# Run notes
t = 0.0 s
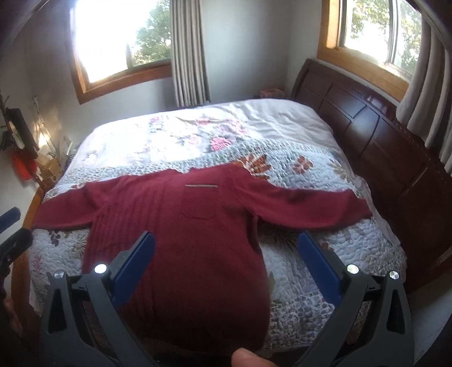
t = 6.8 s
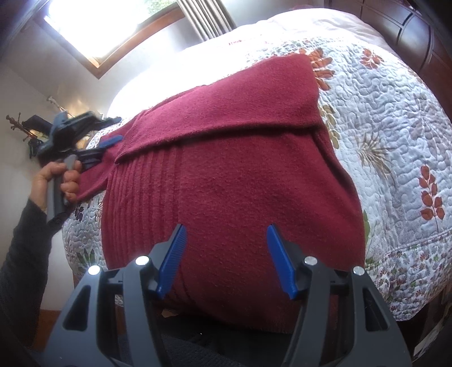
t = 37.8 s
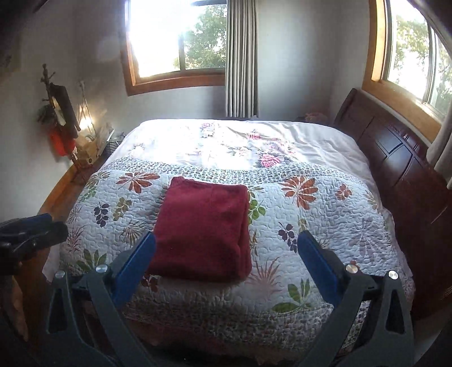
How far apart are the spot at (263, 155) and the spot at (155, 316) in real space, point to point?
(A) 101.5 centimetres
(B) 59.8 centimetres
A
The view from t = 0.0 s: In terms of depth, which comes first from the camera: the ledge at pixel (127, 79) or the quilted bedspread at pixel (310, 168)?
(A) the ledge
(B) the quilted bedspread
B
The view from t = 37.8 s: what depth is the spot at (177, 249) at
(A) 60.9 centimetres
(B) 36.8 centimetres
B
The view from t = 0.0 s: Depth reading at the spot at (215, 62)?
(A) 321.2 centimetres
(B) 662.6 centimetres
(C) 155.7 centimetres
C
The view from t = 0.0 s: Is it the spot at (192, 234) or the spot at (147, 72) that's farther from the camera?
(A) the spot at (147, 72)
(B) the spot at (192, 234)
A
